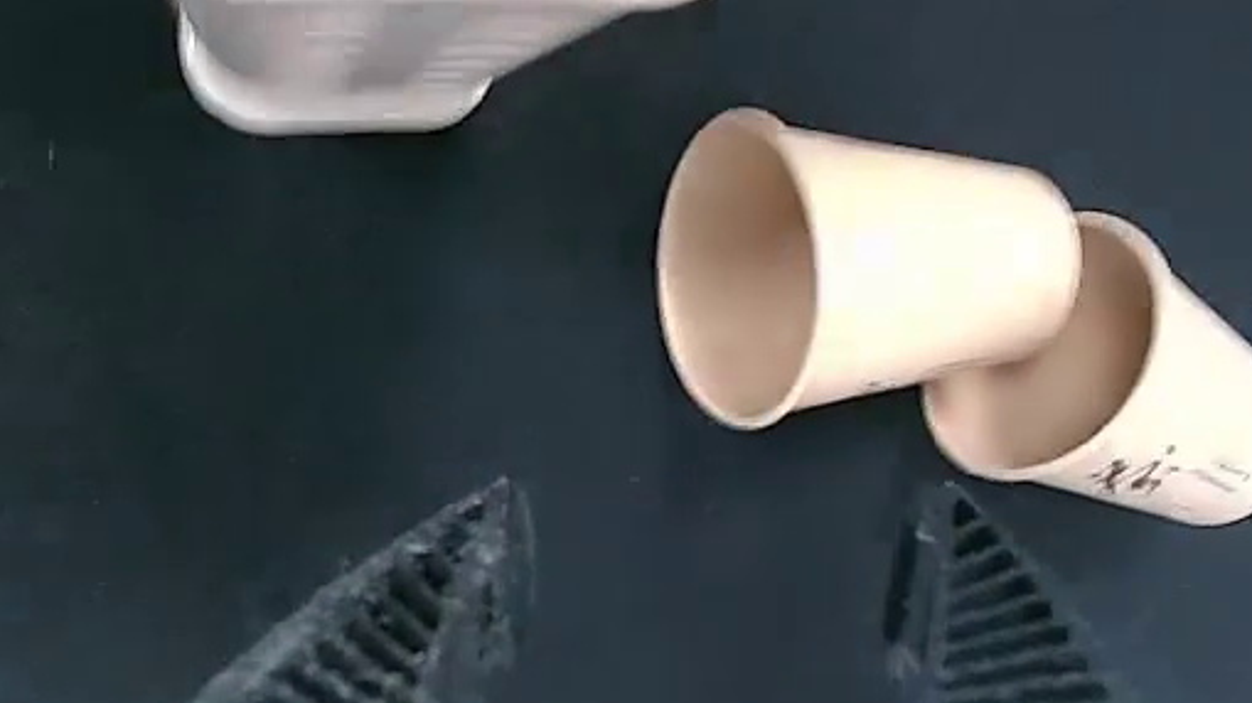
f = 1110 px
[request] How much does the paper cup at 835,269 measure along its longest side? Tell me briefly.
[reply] I make the paper cup at 835,269 about 10.1 centimetres.
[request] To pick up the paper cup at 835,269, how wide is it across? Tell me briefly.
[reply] My estimate is 5.8 centimetres.
